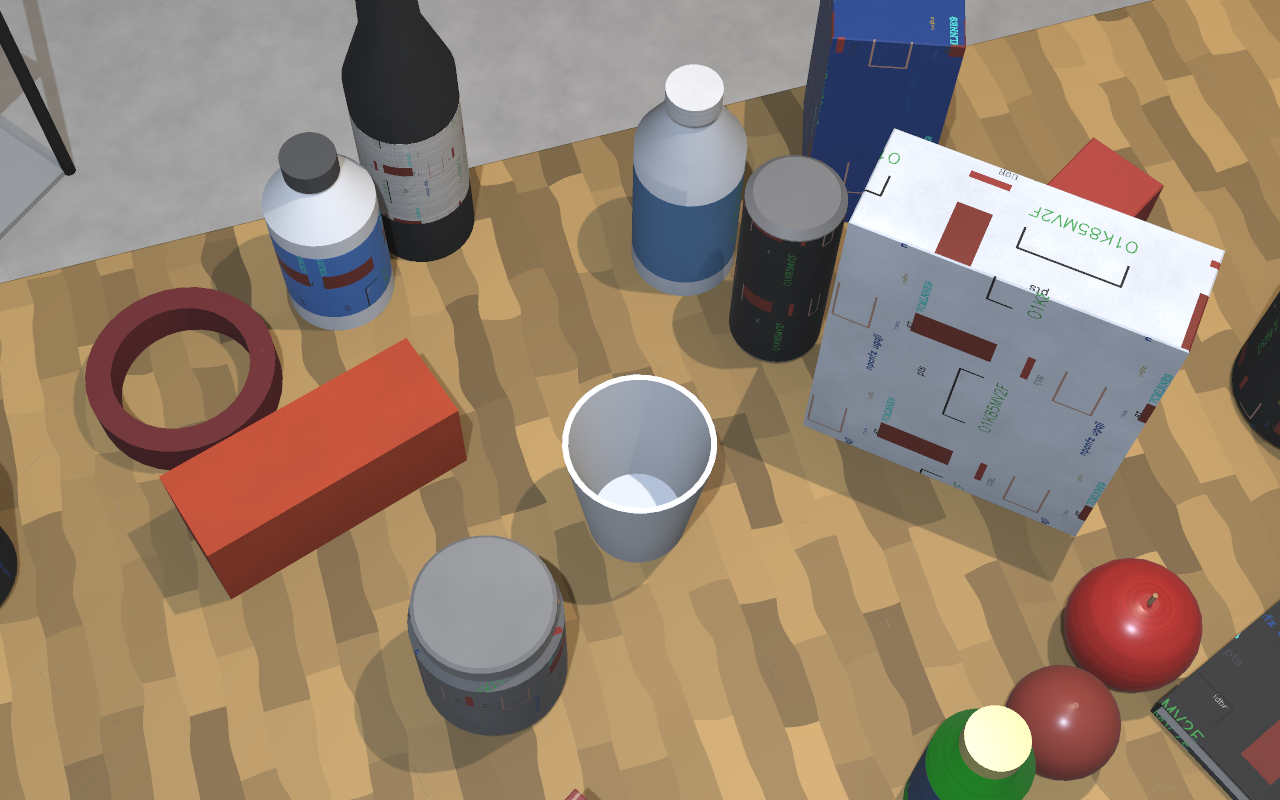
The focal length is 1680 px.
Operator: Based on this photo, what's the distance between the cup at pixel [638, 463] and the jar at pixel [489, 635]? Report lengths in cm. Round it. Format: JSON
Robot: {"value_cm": 17}
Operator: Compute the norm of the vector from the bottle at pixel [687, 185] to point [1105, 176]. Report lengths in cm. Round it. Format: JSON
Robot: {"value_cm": 26}
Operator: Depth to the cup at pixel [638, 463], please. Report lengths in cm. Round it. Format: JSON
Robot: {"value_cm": 91}
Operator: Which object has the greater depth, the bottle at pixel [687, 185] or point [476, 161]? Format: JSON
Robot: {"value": "point [476, 161]"}
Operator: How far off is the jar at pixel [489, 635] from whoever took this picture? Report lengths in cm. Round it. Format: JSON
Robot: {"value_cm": 78}
